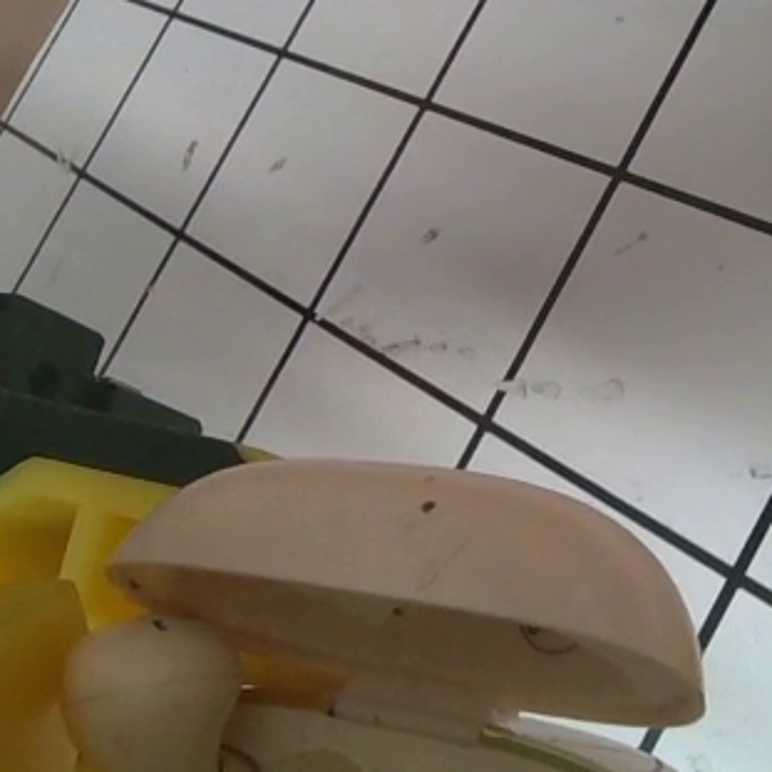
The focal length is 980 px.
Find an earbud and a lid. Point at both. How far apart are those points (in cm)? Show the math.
Earbud: at (152, 686), depth ≈ 7.7 cm
Lid: at (500, 592), depth ≈ 6.8 cm
Gap in the image plane ≈ 2.9 cm
Depth gap = 7.7 - 6.8 = 0.9 cm
Distance = √(gap in the image plane² + depth gap²) = √(2.9² + 0.9²) = 3.0 cm
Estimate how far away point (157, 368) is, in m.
0.444
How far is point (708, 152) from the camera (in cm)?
33.4
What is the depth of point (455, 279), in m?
0.372
